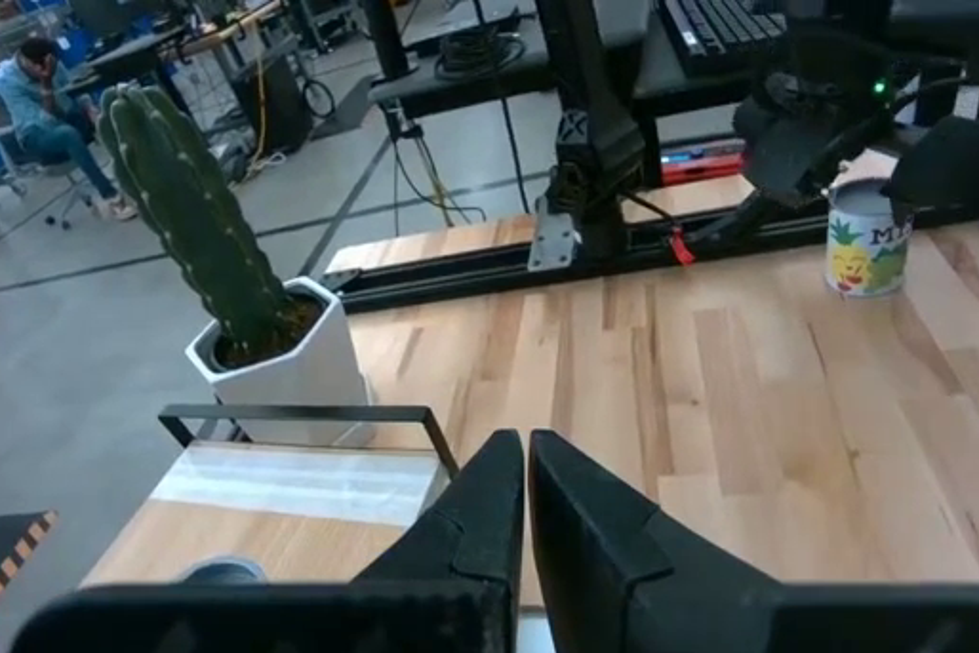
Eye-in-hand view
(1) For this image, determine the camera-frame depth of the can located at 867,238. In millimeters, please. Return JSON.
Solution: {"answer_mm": 516}
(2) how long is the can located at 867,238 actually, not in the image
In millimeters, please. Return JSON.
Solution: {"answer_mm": 103}
